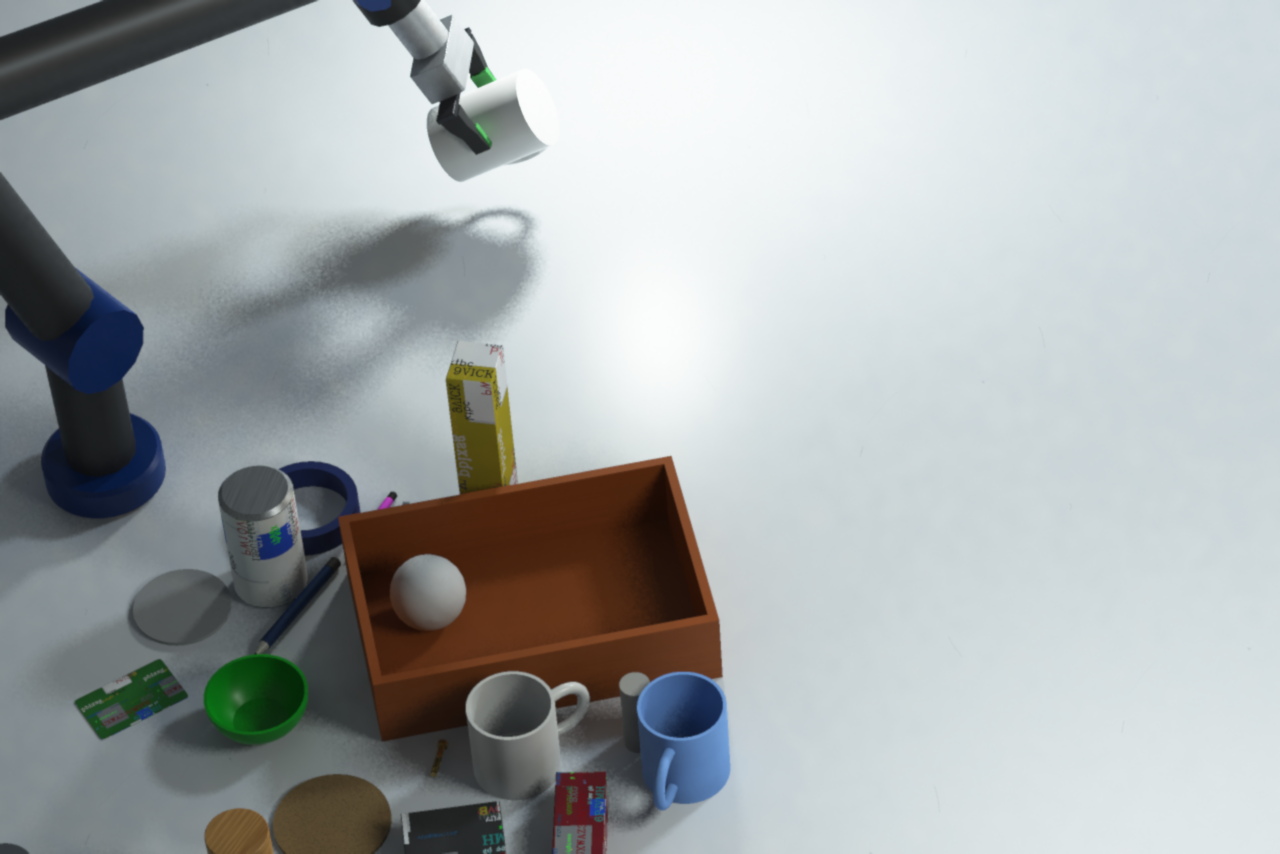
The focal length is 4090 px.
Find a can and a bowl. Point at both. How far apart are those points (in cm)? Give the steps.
Can: pixel (263, 536), depth ≈ 355.6 cm
Bowl: pixel (256, 698), depth ≈ 355.0 cm
Offset in the image plane ≈ 14.1 cm
Depth offset = 355.6 − 355.0 = 0.6 cm
Total distance = √(offset in the image plane² + depth offset²) = √(14.1² + 0.6²) = 14.1 cm
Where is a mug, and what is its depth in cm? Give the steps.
Location: (683, 738)
Edges: (678, 672), (689, 803)
Apparent size = √((689 − 678)² + (803 − 672)²) = 131 px
Actual size ≈ 11.1 cm
Distance from the camera = focal length × actual size / apparent size = 4090 × 11.1 / 131 = 346.6 cm
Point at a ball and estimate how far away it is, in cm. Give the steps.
Location: (427, 592)
Edges: (390, 592), (465, 592)
Apparent size = 465 − 390 = 75 px
Actual size ≈ 6.5 cm
Distance from the camera = focal length × actual size / apparent size = 4090 × 6.5 / 75 = 354.5 cm
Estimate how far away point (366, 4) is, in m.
3.734
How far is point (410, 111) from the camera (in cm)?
408.0
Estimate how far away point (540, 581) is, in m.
3.629
